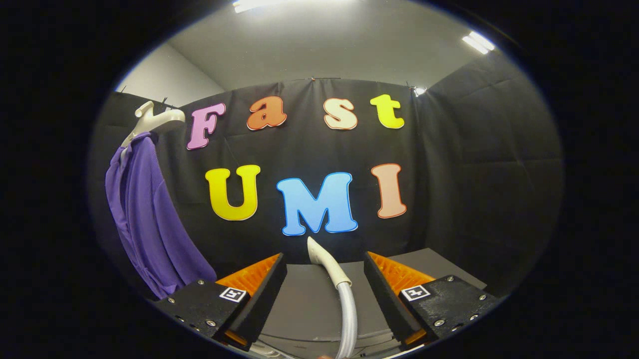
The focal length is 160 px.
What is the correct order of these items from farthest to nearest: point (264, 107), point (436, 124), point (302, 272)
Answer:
point (264, 107)
point (436, 124)
point (302, 272)

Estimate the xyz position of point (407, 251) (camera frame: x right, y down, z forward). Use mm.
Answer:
(468, 425, 779)

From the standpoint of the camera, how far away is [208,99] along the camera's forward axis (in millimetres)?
709

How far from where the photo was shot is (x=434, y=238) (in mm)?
684

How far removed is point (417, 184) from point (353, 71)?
2.700 m

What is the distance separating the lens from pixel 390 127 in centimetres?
81.0

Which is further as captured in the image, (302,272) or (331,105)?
(331,105)

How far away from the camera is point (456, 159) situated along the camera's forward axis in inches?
23.30

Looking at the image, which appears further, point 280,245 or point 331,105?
point 331,105

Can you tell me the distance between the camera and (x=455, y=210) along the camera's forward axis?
0.600 m

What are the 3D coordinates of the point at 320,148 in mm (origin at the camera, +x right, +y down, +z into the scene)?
(-23, -213, 785)

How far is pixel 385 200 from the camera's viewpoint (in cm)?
78.3

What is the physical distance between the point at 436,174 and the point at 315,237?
71.2 centimetres

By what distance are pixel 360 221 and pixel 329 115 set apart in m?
0.650

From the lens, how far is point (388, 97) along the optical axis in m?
0.818

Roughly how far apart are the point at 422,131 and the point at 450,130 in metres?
0.194

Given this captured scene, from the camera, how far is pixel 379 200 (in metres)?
0.782

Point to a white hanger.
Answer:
(155, 120)
